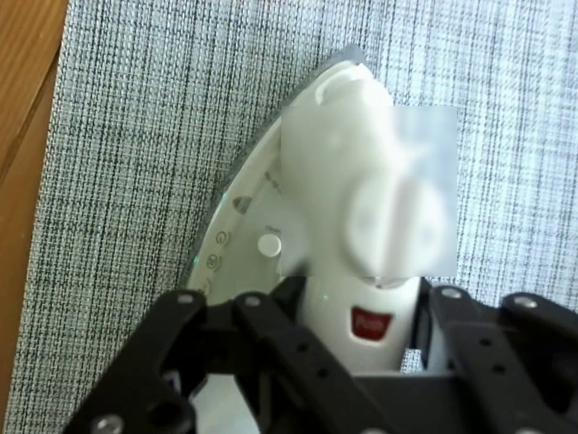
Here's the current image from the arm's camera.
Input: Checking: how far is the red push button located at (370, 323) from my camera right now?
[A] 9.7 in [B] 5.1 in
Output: [B]
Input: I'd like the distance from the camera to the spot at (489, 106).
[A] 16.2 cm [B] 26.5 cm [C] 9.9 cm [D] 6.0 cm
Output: [B]
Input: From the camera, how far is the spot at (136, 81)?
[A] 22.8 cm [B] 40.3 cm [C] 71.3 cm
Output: [A]
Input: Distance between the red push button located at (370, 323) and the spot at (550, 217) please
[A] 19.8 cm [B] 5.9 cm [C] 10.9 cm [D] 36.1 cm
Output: [A]
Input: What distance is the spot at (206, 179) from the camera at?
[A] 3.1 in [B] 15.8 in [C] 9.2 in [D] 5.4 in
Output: [C]
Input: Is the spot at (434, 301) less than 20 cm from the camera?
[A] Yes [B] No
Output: [A]
